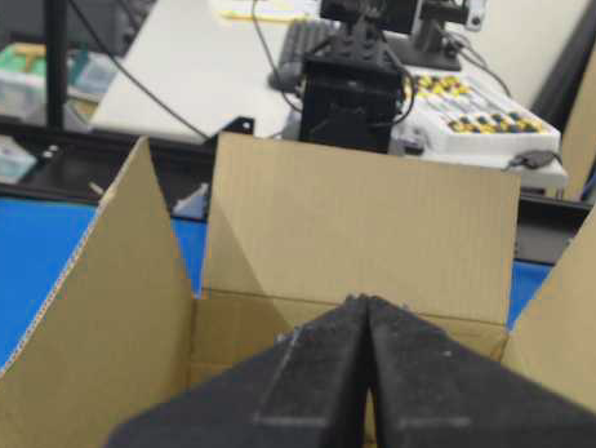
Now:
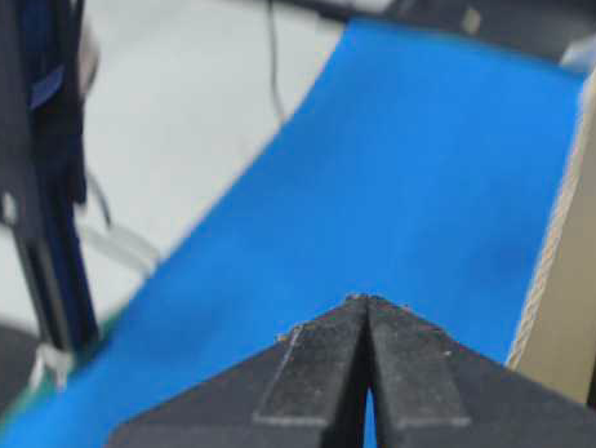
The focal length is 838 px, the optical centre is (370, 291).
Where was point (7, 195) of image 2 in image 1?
out of view
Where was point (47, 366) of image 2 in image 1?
out of view
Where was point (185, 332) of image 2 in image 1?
out of view
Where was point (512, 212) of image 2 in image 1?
hidden
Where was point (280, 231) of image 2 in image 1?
out of view
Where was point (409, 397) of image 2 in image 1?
on the gripper
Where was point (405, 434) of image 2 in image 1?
on the gripper
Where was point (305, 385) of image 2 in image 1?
on the gripper
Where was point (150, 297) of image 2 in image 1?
out of view
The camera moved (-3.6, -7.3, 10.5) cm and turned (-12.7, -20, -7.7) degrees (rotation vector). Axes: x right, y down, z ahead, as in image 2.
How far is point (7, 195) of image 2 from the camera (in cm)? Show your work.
Match in image 1: out of view, so can't triangulate
Estimated depth ≈ 35.8 cm
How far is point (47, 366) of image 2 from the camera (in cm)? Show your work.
Match in image 1: out of view, so can't triangulate
Estimated depth ≈ 43.9 cm
